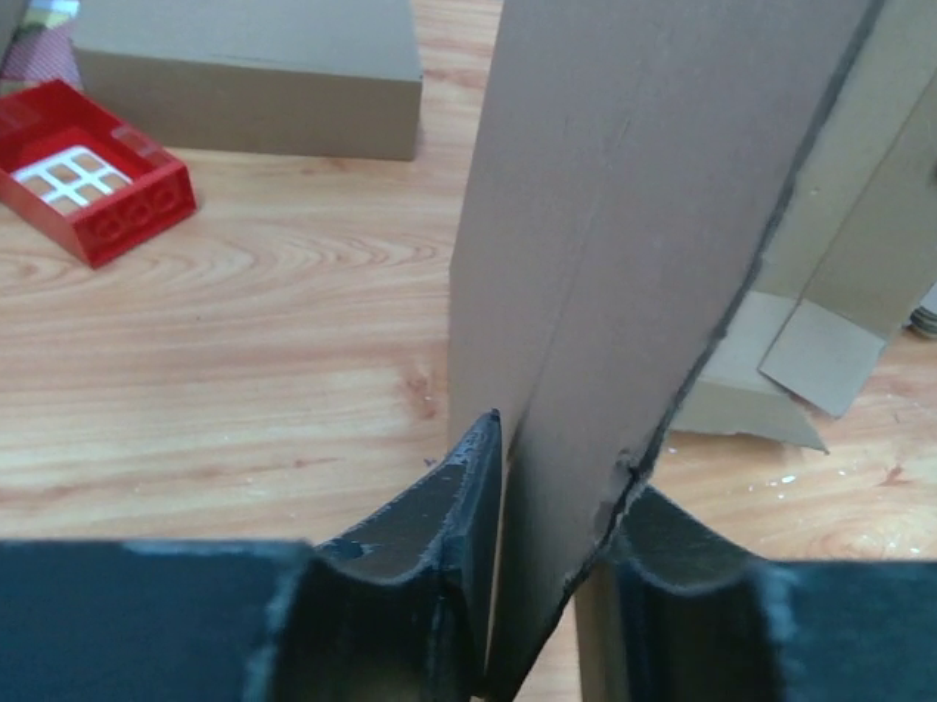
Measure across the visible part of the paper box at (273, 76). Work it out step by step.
Physical size ≈ 17.9 cm
Edge pixels: (81, 76), (421, 76)
Apparent size = 421 − 81 = 340 px
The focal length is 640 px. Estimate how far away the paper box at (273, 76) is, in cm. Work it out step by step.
Depth = focal length × physical size / apparent size = 640 × 17.9 / 340 = 33.7 cm
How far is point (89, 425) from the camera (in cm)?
27.7
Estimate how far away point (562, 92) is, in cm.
13.7
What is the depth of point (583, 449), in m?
0.092
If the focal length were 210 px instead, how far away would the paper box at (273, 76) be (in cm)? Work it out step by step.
Depth = focal length × physical size / apparent size = 210 × 17.9 / 340 = 11.1 cm
